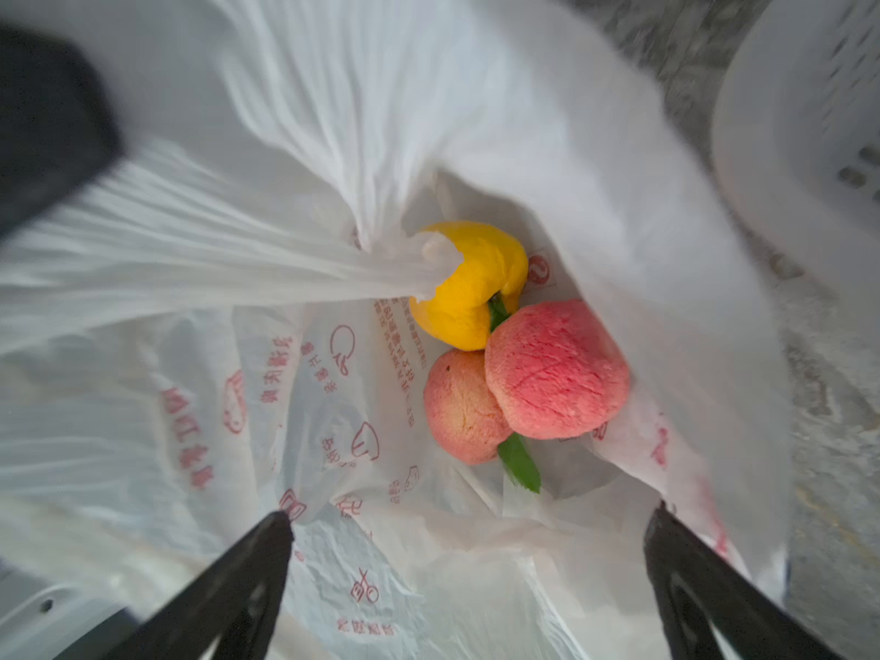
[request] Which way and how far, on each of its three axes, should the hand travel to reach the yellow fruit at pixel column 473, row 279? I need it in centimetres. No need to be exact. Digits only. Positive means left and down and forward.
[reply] 0, -3, 10
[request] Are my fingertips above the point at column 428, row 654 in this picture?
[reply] yes
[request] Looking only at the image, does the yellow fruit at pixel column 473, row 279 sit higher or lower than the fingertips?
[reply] higher
